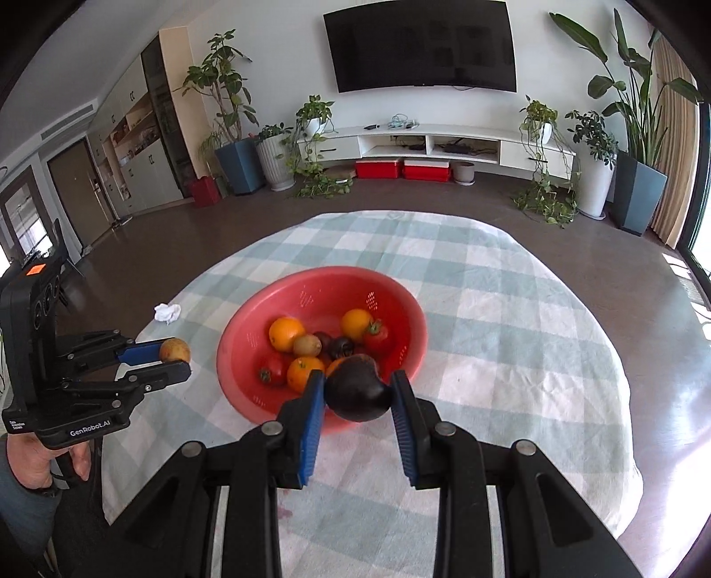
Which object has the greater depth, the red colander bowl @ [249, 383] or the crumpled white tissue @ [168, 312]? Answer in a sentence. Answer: Of the red colander bowl @ [249, 383] and the crumpled white tissue @ [168, 312], the one sitting further away is the crumpled white tissue.
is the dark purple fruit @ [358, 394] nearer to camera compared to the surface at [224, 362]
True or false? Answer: True.
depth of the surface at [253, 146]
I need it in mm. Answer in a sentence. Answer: The camera sees the surface at [253, 146] at a depth of 2065 mm.
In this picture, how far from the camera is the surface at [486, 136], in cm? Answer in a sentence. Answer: The camera is separated from the surface at [486, 136] by 135.3 cm.
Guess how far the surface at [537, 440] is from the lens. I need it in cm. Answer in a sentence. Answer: From where the picture was taken, the surface at [537, 440] is about 18.4 cm away.
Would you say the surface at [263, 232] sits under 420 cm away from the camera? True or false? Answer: True.
